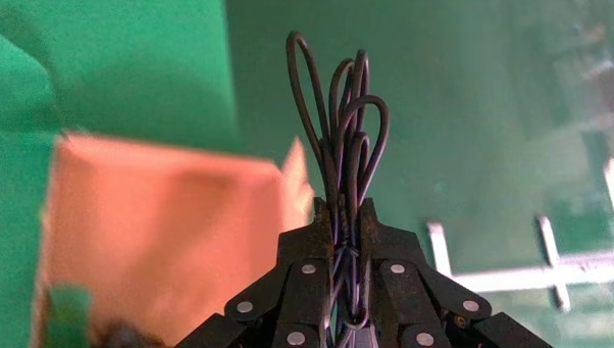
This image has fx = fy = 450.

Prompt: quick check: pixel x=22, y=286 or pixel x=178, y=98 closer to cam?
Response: pixel x=22, y=286

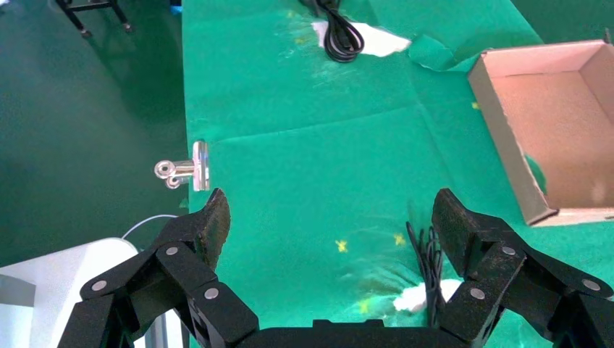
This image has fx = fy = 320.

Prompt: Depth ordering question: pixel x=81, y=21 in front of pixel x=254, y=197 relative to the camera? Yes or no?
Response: no

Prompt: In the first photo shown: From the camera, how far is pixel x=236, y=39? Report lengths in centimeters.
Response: 47.9 cm

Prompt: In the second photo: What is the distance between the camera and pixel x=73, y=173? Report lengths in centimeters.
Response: 123.7 cm

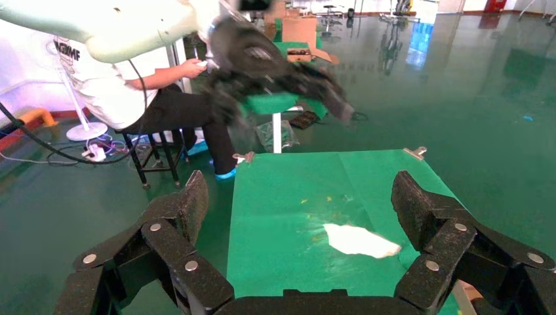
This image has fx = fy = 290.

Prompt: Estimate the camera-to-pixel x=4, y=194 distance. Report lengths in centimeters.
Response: 184.9 cm

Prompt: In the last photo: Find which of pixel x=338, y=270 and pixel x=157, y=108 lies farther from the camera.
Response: pixel x=157, y=108

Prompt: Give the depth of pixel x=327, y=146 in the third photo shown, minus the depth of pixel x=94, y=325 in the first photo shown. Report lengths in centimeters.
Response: 182.6 cm

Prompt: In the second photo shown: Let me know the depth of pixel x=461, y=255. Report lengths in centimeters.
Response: 11.9 cm

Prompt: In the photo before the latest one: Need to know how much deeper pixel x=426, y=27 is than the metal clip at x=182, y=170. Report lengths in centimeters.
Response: 15.5 cm

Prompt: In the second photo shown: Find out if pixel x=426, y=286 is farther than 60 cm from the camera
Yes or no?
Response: no

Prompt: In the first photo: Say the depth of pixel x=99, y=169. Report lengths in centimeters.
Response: 35.6 cm

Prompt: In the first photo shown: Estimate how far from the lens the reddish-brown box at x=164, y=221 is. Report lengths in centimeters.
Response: 37.6 cm

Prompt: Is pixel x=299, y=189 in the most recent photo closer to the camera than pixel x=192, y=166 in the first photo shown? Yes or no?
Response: no

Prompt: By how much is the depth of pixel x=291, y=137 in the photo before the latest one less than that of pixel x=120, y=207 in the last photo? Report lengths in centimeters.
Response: 131.8 cm

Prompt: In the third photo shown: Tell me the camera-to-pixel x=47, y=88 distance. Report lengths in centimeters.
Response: 246.0 cm

